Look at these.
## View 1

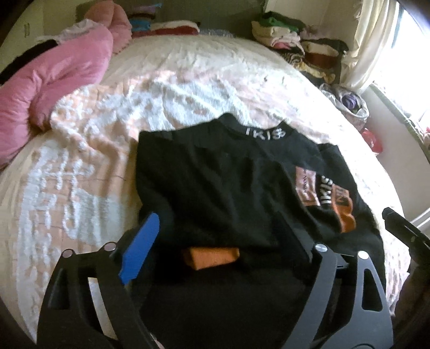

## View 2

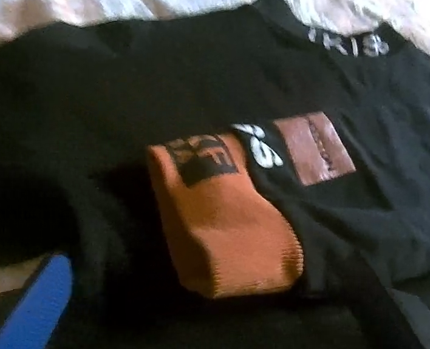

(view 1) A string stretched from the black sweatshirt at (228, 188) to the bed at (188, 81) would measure 35.4cm.
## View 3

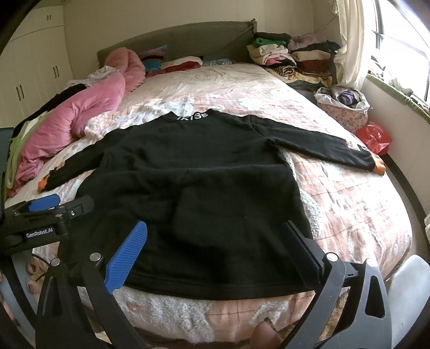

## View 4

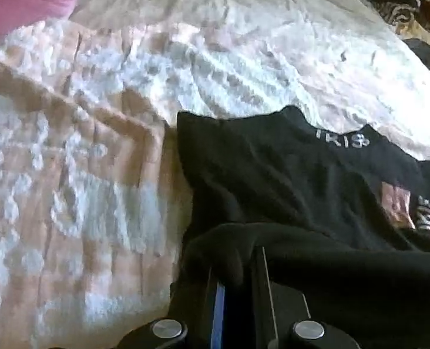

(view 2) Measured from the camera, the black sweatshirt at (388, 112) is 26.2cm away.
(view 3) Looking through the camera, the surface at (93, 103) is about 58.0cm away.
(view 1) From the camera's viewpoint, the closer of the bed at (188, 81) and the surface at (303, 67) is the bed at (188, 81).
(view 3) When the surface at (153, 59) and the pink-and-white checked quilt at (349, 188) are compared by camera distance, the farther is the surface at (153, 59).
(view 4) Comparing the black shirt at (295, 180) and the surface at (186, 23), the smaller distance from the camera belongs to the black shirt at (295, 180).
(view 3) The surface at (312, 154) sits 29.8cm from the camera.
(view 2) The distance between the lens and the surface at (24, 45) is 20.8cm.
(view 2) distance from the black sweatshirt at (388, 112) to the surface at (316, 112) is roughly 6.6cm
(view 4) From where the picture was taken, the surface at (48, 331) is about 21.4cm away.
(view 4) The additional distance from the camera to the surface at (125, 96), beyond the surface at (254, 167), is 7.0cm.
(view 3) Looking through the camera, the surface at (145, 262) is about 18.3cm away.
